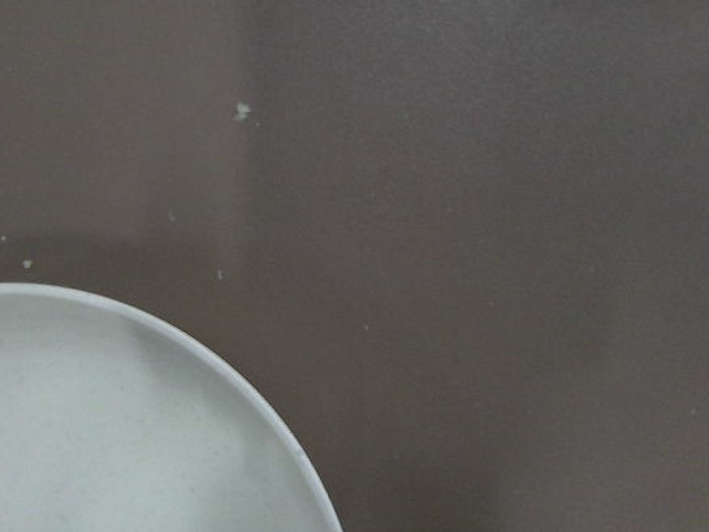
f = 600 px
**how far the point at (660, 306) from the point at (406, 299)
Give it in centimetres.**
7.7 cm

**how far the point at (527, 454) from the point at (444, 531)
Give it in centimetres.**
3.7 cm

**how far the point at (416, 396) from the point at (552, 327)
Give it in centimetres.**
4.7 cm

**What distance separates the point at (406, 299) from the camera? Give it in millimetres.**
192 mm

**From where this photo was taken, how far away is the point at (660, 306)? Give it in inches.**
7.3 in

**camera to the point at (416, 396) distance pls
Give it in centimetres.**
19.4 cm

